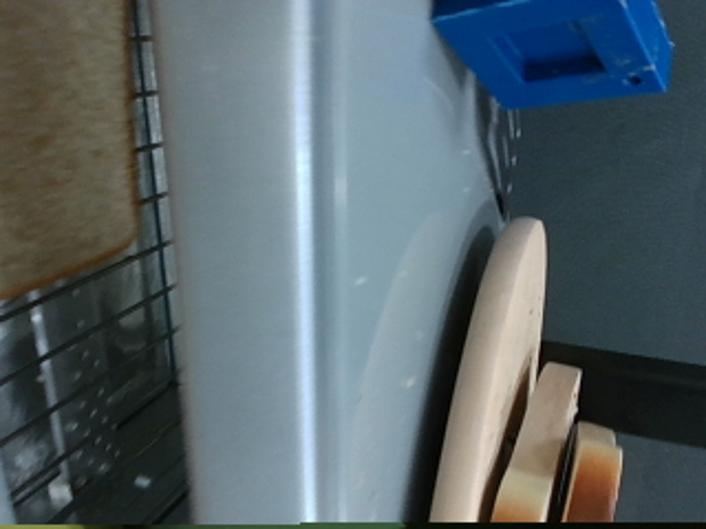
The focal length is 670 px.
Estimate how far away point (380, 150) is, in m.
0.13
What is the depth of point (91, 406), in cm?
28.6
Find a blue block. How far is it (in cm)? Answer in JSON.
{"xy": [537, 51], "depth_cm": 15.4}
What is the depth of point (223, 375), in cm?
11.8
